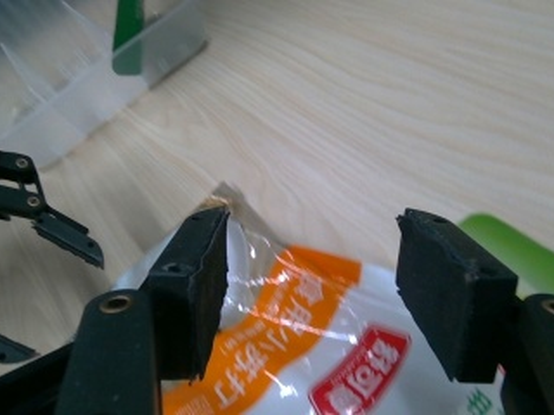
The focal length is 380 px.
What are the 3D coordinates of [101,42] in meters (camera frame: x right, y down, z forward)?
(-0.201, -0.190, 0.428)

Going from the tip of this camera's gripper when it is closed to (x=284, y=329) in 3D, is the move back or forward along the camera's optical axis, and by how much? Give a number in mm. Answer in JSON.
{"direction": "forward", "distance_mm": 52}

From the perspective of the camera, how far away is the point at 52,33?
397mm

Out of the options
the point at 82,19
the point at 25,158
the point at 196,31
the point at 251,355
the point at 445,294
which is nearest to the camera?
the point at 445,294

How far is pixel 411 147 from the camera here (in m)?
0.245

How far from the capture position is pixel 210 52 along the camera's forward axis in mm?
373

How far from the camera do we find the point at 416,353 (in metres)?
0.146

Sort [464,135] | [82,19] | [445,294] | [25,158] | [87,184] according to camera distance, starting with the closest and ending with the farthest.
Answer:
1. [445,294]
2. [25,158]
3. [464,135]
4. [87,184]
5. [82,19]

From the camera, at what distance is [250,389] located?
0.497 feet

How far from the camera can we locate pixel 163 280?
0.068m

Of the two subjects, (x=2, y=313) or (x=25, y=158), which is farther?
(x=2, y=313)

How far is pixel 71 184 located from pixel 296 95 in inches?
8.26

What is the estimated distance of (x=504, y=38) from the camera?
270 mm

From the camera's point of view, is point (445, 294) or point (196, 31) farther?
point (196, 31)

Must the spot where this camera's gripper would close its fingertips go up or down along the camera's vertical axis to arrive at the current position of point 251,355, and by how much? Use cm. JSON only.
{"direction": "down", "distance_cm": 5.7}

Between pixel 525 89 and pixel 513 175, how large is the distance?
0.070 metres

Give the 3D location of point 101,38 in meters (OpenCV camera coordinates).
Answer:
(-0.201, -0.193, 0.427)

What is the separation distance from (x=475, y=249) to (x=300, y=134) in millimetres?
214

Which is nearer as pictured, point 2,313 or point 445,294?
point 445,294

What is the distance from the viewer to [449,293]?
76 millimetres

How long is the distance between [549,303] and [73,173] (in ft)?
1.174

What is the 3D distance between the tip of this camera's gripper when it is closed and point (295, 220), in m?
0.130

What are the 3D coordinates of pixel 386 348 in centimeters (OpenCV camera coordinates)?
(4.4, 5.6, 14.9)

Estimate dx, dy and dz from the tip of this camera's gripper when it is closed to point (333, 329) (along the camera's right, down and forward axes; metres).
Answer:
(0.015, 0.045, 0.046)

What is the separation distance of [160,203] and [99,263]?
0.091 metres

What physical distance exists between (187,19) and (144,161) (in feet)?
0.465

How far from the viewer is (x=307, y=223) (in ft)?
0.781
